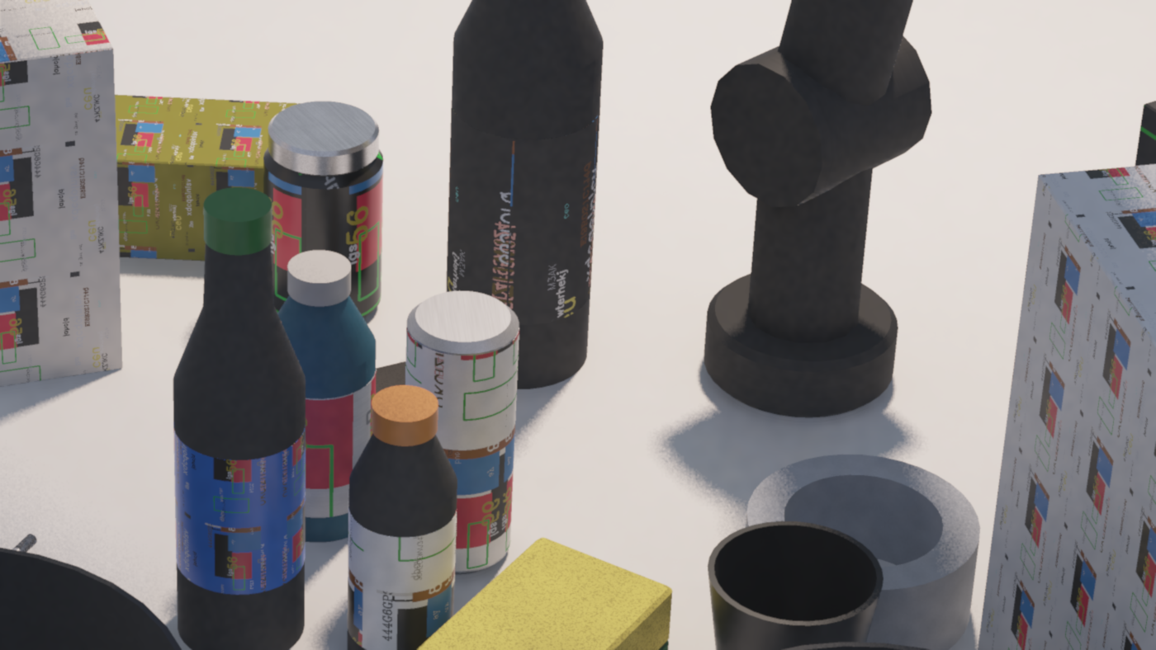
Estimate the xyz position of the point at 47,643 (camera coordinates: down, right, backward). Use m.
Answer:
(0.148, -0.245, -1.693)

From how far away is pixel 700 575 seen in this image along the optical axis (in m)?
1.782

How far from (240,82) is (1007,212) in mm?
463

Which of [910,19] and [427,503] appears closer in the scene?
[427,503]

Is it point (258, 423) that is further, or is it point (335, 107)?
point (335, 107)

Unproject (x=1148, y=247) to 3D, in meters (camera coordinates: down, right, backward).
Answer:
(-0.031, 0.230, -1.475)

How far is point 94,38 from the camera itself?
1820mm

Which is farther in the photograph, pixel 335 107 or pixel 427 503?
pixel 335 107

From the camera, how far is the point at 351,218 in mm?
1916

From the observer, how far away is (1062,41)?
89.43 inches

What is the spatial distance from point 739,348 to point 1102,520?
1.426 feet

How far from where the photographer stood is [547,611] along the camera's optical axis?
5.546 feet

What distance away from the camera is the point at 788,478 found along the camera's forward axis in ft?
5.810

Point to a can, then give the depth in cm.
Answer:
(471, 411), 171.9 cm

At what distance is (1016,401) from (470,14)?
1.314ft

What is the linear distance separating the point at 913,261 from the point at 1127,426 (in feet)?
1.959

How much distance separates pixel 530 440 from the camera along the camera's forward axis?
187.4cm

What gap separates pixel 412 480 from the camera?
164.7 cm
